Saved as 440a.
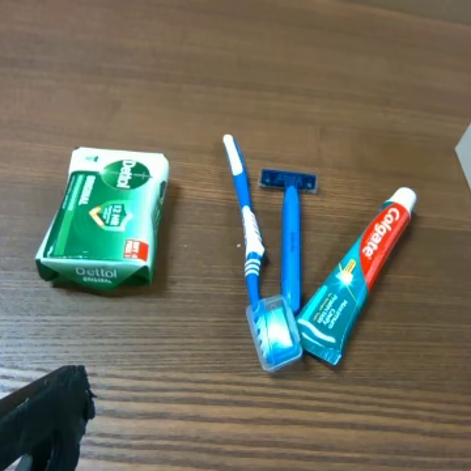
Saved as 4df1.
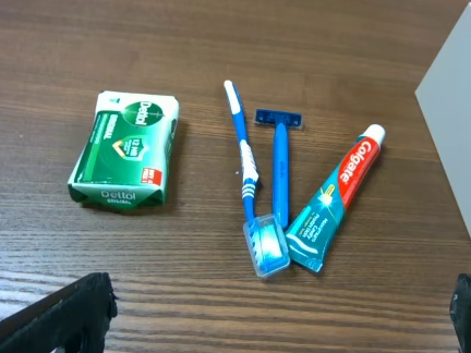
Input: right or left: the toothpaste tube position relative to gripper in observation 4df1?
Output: Right
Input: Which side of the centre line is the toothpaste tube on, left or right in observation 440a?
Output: Right
